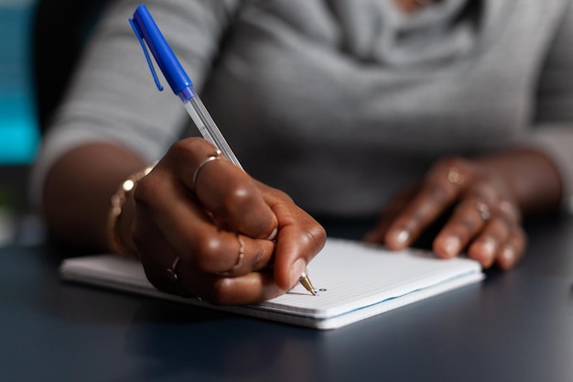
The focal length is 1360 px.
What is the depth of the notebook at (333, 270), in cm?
65.8
